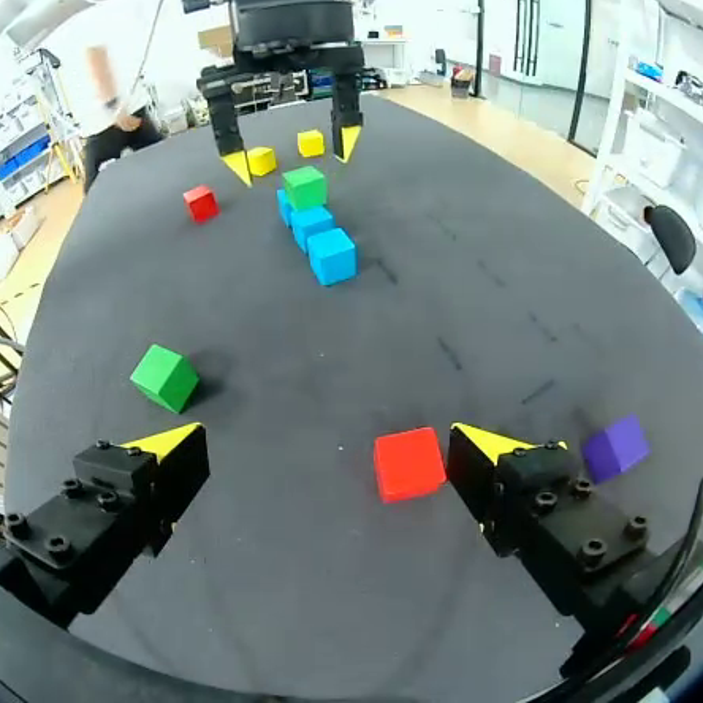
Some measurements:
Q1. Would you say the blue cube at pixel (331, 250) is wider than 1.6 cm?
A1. Yes.

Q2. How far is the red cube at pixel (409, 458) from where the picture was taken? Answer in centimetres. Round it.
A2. 15

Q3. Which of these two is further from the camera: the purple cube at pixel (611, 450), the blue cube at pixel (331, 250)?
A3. blue cube

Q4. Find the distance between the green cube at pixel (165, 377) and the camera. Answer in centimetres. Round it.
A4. 19

